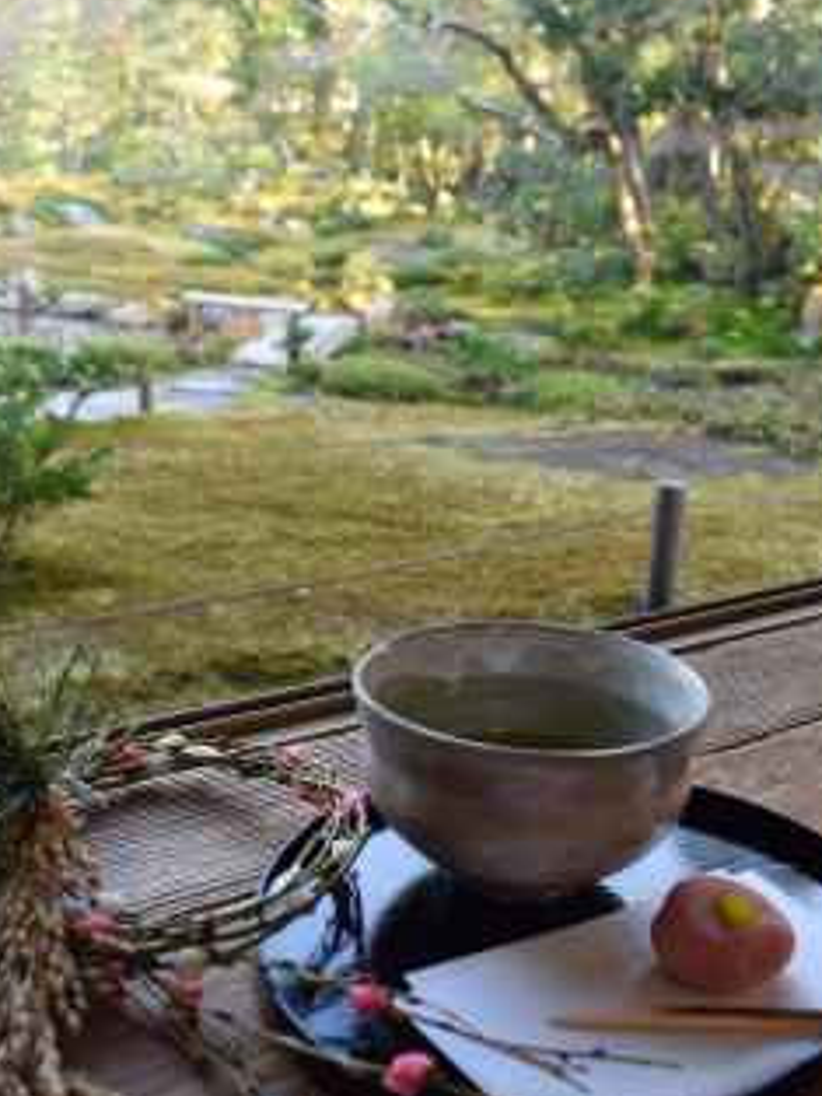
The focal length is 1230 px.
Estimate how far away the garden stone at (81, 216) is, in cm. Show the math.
Edges: (55, 206), (107, 222)
Real span ≈ 31.5 cm
Span in pixels = √((107 − 55)² + (222 − 206)²) = 54 px
Depth = focal length × real span / span in pixels = 1230 × 31.5 / 54 = 717.5 cm
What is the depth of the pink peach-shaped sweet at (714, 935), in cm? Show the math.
Edges: (650, 935), (796, 935)
Real span ≈ 5.5 cm
Span in pixels = 796 − 650 = 146 px
Depth = focal length × real span / span in pixels = 1230 × 5.5 / 146 = 46.3 cm
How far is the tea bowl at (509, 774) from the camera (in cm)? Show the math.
Edges: (355, 705), (711, 705)
Real span ≈ 14.2 cm
Span in pixels = 711 − 355 = 356 px
Depth = focal length × real span / span in pixels = 1230 × 14.2 / 356 = 49.1 cm
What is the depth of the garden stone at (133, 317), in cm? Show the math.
Edges: (108, 315), (152, 315)
Real span ≈ 20.4 cm
Span in pixels = 152 − 108 = 44 px
Depth = focal length × real span / span in pixels = 1230 × 20.4 / 44 = 570.3 cm
